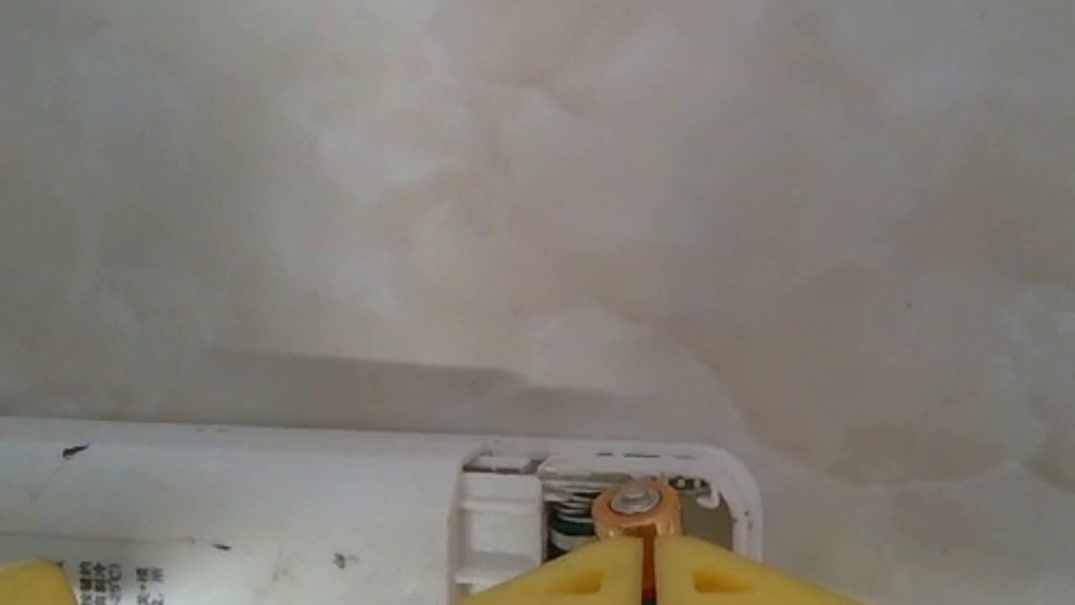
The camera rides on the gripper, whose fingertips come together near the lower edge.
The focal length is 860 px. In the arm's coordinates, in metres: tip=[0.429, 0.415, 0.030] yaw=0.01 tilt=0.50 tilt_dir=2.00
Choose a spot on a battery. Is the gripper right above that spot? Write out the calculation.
Battery: at (638, 504)
Where the gripper would land: (672, 541)
Gap right in the image ≈ -0.003 m
Gap up in the image ≈ 0.006 m
Image right, in the arm's axes = (cos(yaw), sin(yaw)) = (cos(0.01), sin(0.01)) = (1.000, 0.010)
Image up, in the arm's axes = (-sin(yaw), cos(yaw)) = (-0.010, 1.000)
Move = gap right * image right + gap up * image up = -0.003 * (1.000, 0.010) + 0.006 * (-0.010, 1.000) = (-0.003, 0.006) m
Goal = tip + move = (0.429, 0.415) + (-0.003, 0.006) = (0.426, 0.421) m
Distance to move = sqrt((-0.003)^2 + 0.006^2) = 0.007 m
Lined up (within 0.02 m)? 0.007 < 0.02, so yes
